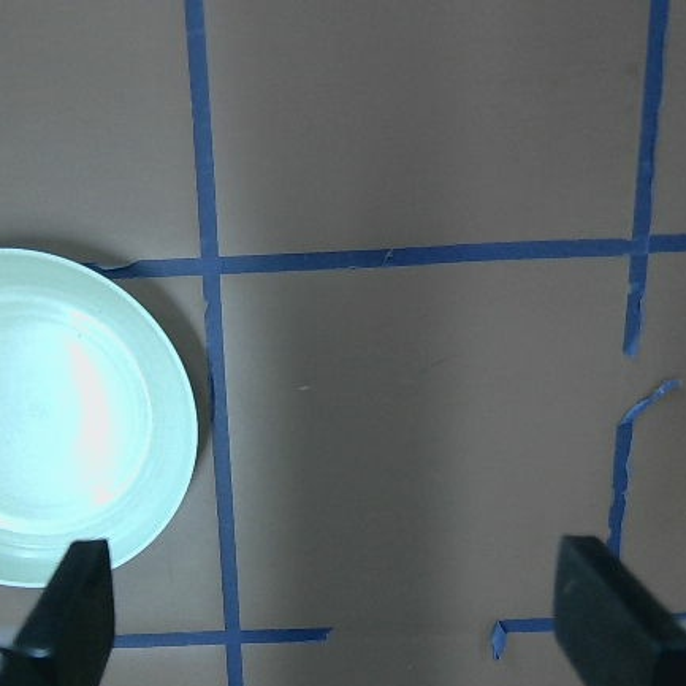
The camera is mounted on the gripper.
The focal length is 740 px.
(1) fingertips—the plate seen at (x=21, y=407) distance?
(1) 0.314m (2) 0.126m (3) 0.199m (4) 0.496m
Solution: 1
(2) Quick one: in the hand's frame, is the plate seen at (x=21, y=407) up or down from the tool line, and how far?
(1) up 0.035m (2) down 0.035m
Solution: 2
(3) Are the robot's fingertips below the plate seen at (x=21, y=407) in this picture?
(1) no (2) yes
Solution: 2
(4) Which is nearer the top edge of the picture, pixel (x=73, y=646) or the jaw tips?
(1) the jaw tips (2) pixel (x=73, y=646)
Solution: 1
